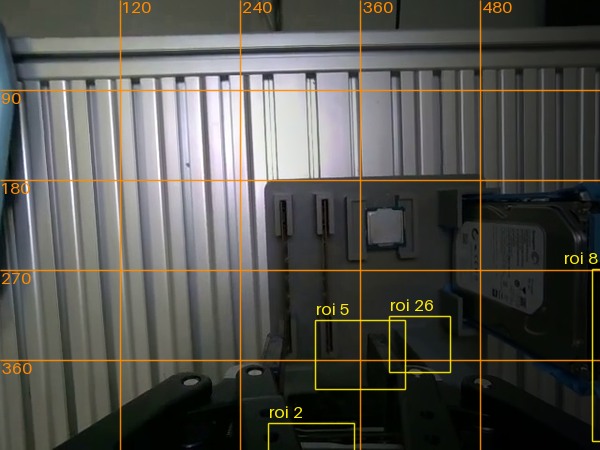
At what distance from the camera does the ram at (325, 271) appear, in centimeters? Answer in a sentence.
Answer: The ram at (325, 271) sits about 33.7 cm away.
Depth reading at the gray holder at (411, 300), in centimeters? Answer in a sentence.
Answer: It's 34.6 cm away.
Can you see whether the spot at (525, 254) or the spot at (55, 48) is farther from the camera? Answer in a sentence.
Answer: The spot at (55, 48), it's more distant.
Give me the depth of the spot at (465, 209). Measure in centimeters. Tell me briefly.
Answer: 31.5 cm or so.
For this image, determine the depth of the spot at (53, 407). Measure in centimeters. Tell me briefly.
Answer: 34.7 cm or so.
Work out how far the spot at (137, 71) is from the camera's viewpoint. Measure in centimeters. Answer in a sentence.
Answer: The depth is 33.1 cm.
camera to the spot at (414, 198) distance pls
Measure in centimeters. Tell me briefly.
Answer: 33.2 cm from the camera.
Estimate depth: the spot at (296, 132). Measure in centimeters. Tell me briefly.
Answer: Depth: 34.1 cm.
